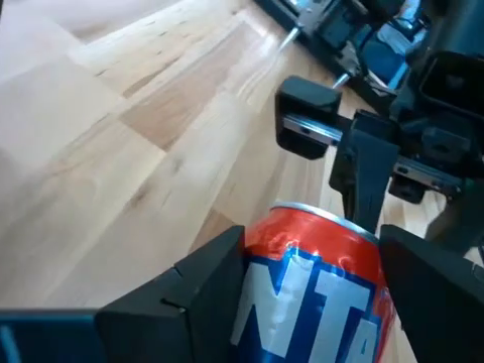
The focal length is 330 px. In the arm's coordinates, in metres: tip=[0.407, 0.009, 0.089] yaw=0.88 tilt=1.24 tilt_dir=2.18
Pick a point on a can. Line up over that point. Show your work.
Can: at (317, 308)
Going straight down, the gripper lands at: (316, 241)
Gap right in the picture ≈ -0.002 m
Gap up in the picture ≈ -0.023 m
Picture right, in the arm's axes = (cos(yaw), sin(yaw)) = (cos(0.88), sin(0.88)) = (0.637, 0.771)
Picture up, in the arm's axes = (-sin(yaw), cos(yaw)) = (-0.771, 0.637)
Move = gap right × picture right + gap up × picture up = -0.002 × (0.637, 0.771) + (-0.023) × (-0.771, 0.637) = (0.016, -0.016) m
Goal = tip + move = (0.407, 0.009) + (0.016, -0.016) = (0.423, -0.007) m
Length of the move = √(0.016² + (-0.016)²) = 0.023 m
Lined up before the move (within 0.02 m)? 0.023 ≥ 0.02, so no
